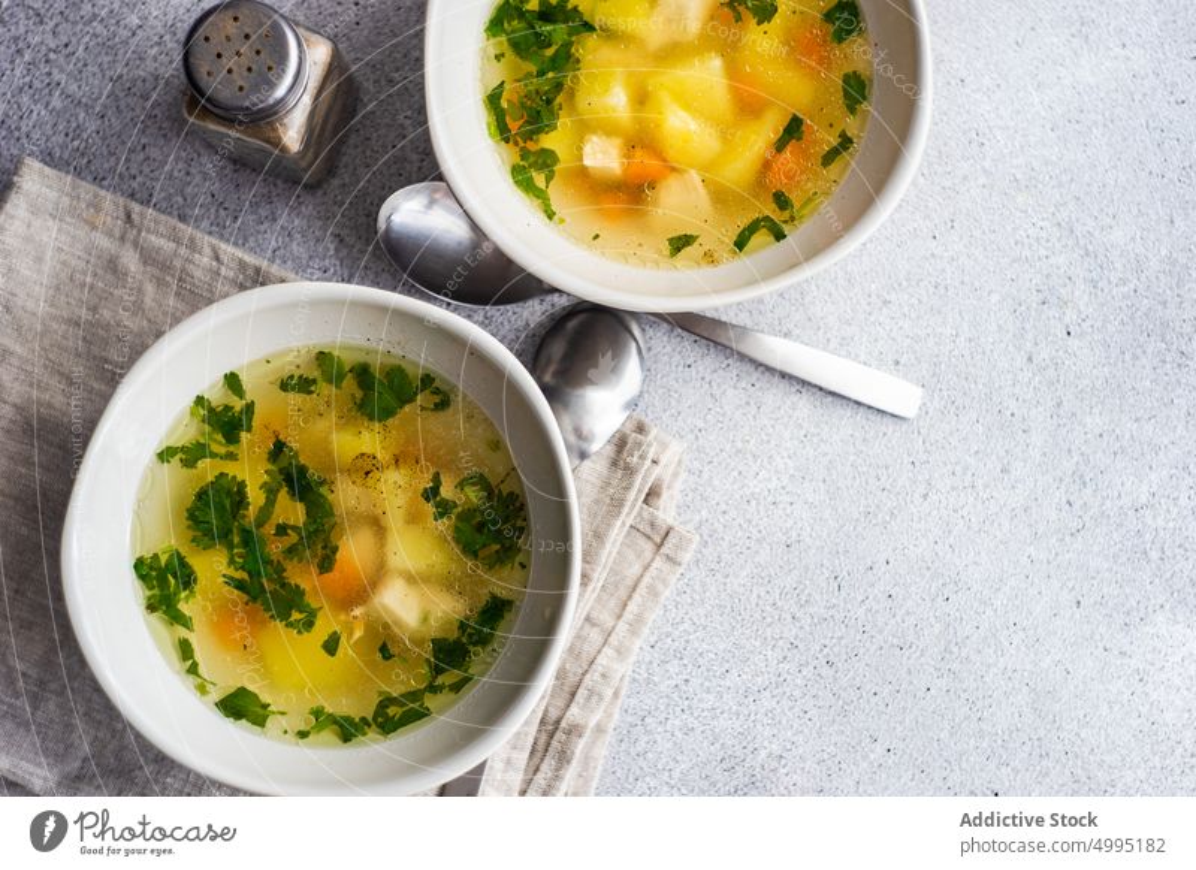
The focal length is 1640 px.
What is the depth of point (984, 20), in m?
0.586
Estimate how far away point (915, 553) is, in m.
0.584
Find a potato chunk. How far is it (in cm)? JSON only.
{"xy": [749, 150], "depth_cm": 53.2}
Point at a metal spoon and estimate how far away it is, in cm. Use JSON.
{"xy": [500, 280], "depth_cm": 56.2}
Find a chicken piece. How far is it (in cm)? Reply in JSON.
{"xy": [416, 606], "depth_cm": 51.7}
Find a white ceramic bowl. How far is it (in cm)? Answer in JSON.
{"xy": [133, 453], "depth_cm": 49.8}
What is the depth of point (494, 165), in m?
0.523
